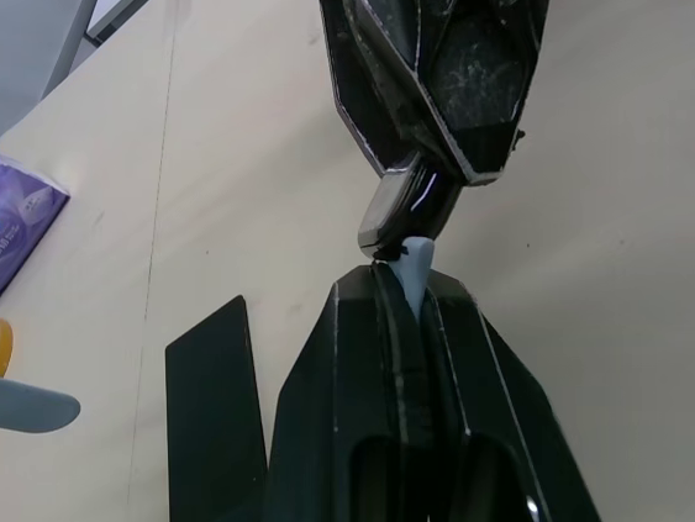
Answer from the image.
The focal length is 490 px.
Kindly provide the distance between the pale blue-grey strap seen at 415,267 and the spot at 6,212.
46.4 cm

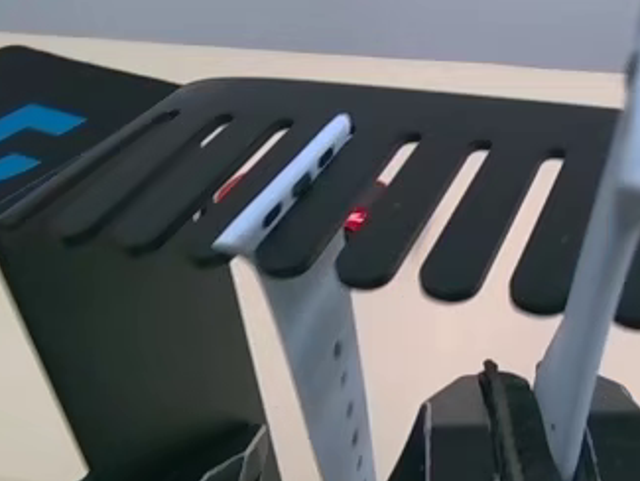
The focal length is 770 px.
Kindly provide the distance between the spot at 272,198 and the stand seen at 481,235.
2.6 cm

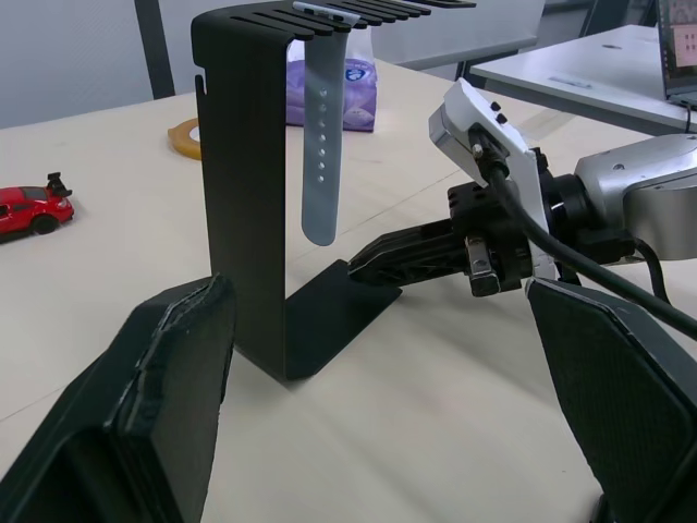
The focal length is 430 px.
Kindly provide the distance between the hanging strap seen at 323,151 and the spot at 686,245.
18.4 cm

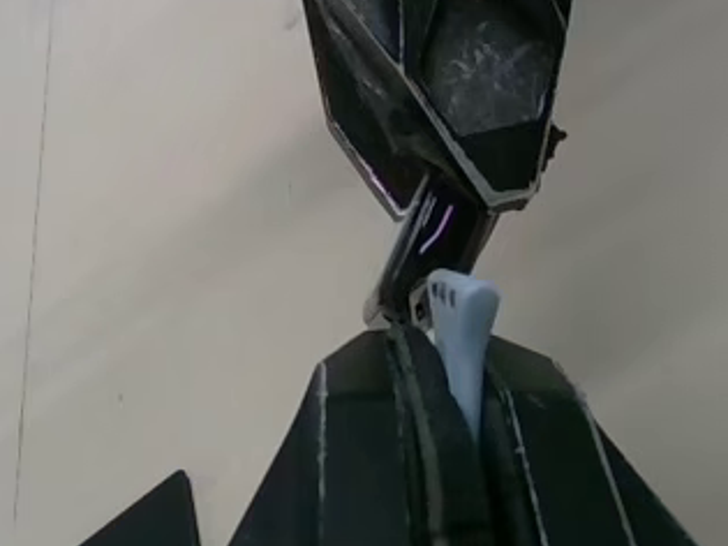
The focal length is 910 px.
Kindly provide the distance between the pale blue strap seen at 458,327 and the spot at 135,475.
21.6 cm

